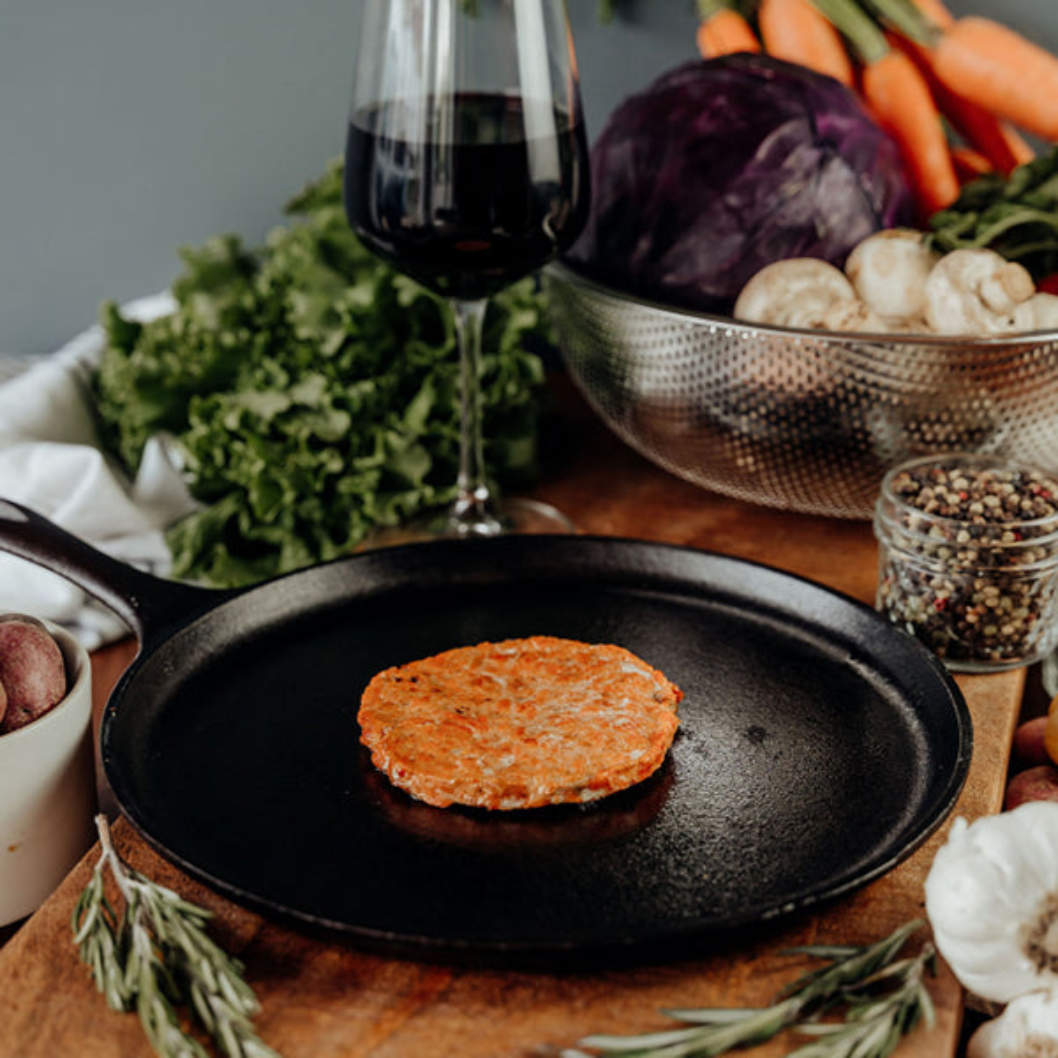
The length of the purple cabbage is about 15.0 cm.
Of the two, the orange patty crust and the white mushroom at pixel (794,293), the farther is the white mushroom.
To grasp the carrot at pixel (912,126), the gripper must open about 2.4 cm.
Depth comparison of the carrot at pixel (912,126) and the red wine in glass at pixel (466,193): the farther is the carrot.
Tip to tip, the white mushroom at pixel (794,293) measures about 4.9 cm.
